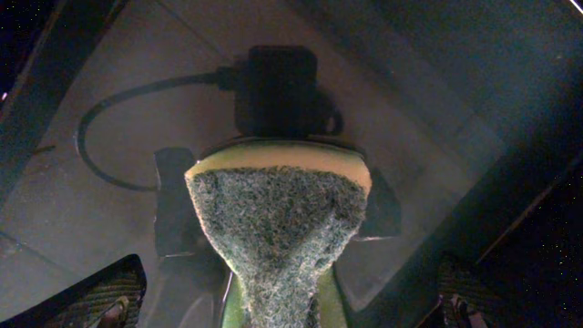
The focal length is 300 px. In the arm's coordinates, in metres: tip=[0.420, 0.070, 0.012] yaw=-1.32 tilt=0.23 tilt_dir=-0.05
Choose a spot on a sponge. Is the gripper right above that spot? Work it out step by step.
Sponge: at (277, 227)
Going straight down, the gripper lands at: (289, 269)
Error right in the picture ≈ -0.004 m
Error up in the picture ≈ 0.020 m
Picture right, in the arm's axes = (cos(yaw), sin(yaw)) = (cos(-1.32), sin(-1.32)) = (0.248, -0.969)
Picture up, in the arm's axes = (-sin(yaw), cos(yaw)) = (0.969, 0.248)
Move = error right · picture right + error up · picture up = -0.004 · (0.248, -0.969) + 0.020 · (0.969, 0.248) = (0.018, 0.009) m
Goal = tip + move = (0.420, 0.070) + (0.018, 0.009) = (0.438, 0.079) m
Distance to move = √(0.018² + 0.009²) = 0.02012 m
Lined up (within 0.02 m)? 0.02012 ≥ 0.02, so no
